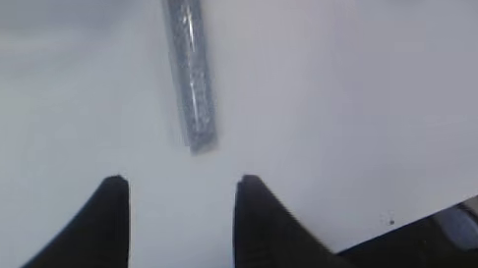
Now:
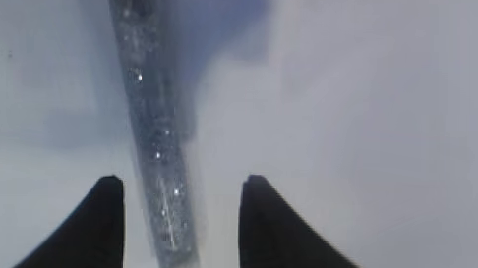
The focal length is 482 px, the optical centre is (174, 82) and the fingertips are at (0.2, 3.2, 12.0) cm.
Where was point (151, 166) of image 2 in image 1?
[184, 69]
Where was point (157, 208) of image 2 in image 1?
[188, 98]
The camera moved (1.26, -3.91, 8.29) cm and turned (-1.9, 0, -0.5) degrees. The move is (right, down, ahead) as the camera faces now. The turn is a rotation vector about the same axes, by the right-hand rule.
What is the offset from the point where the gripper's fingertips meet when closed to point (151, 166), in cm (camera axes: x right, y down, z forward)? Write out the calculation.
Same point in image 1: (184, 69)
Lens distortion: small
With the camera's turn undone = (184, 69) rotated by (1.9, 0, 0.5) degrees = (184, 53)
Parallax in y = 53 - 166 = -113 px
Pixels from centre = 53 - 82 = -29 px
Depth = (focal length * move down - pixels from centre * move ahead) / parallax = (482 * (-3.91) - (-29) * 8.29) / (-113) = (-1884.62 - (-240.41)) / (-113) = -1644.21 / (-113) = 14.6 cm
Right of the camera = (x - centre x) * depth / focal length = (151 - 174) * 14.6 / 482 = -0.7 cm
Down from the camera = (y - centre y) * depth / focal length = (166 - 82) * 14.6 / 482 = 2.5 cm
From the fingertips = (right, down, depth) - fingertips = (-0.7, 2.5, 14.6) - (0.2, 3.2, 12.0) = (-0.9, -0.7, 2.6) cm
Between the fingers? no
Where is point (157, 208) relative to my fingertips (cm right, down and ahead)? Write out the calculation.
Same point in image 1: (188, 98)
Lens distortion: small
With the camera's turn undone = (188, 98) rotated by (1.9, 0, 0.5) degrees = (188, 82)
Parallax in y = 82 - 208 = -126 px
Pixels from centre = 82 - 82 = 0 px
Depth = (focal length * move down - pixels from centre * move ahead) / parallax = (482 * (-3.91) - 0 * 8.29) / (-126) = (-1884.62 - 0) / (-126) = -1884.62 / (-126) = 15.0 cm
Right of the camera = (x - centre x) * depth / focal length = (157 - 174) * 15.0 / 482 = -0.5 cm
Down from the camera = (y - centre y) * depth / focal length = (208 - 82) * 15.0 / 482 = 3.9 cm
From the fingertips = (right, down, depth) - fingertips = (-0.5, 3.9, 15.0) - (0.2, 3.2, 12.0) = (-0.7, 0.7, 3.0) cm
Between the fingers? no
